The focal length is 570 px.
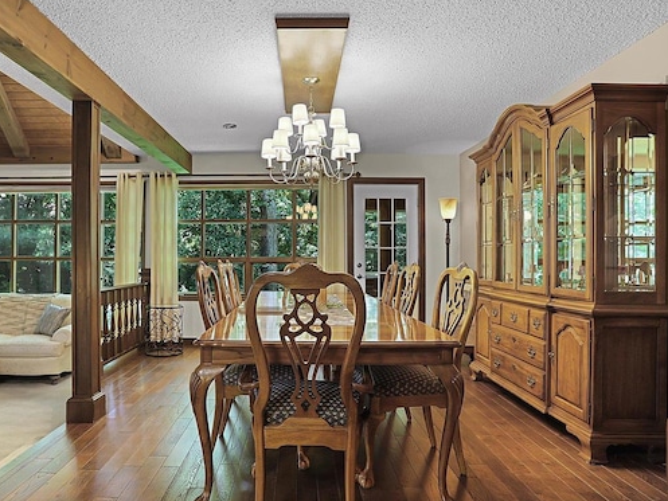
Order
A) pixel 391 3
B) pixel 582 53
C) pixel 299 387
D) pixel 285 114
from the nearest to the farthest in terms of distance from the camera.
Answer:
pixel 299 387 < pixel 391 3 < pixel 582 53 < pixel 285 114

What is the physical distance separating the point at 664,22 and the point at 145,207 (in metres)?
5.67

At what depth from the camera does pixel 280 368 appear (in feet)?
9.94

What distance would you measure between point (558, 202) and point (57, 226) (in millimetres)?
6151

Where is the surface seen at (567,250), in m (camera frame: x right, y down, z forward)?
(1.45, 0.00, 3.66)

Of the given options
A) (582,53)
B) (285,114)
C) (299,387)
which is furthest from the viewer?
(285,114)

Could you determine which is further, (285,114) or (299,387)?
(285,114)

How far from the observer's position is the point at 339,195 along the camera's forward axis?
707cm

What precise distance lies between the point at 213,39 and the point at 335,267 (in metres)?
4.03

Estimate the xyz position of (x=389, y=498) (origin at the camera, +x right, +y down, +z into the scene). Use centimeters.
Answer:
(24, 111, 255)

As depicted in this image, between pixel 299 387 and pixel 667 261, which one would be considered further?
pixel 667 261

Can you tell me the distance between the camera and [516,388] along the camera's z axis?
4203mm

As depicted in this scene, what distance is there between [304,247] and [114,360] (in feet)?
9.05

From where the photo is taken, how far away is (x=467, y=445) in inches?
133

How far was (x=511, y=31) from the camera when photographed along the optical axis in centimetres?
339

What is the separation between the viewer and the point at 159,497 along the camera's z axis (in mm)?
2502

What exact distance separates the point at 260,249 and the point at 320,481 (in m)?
4.86

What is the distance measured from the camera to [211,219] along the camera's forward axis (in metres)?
7.36

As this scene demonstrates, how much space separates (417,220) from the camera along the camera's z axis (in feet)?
24.1

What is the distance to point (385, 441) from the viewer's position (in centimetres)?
341

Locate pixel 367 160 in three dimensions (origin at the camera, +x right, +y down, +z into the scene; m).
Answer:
(0.42, -1.13, 7.25)

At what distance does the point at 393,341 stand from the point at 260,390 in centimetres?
58

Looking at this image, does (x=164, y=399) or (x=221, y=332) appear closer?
(x=221, y=332)
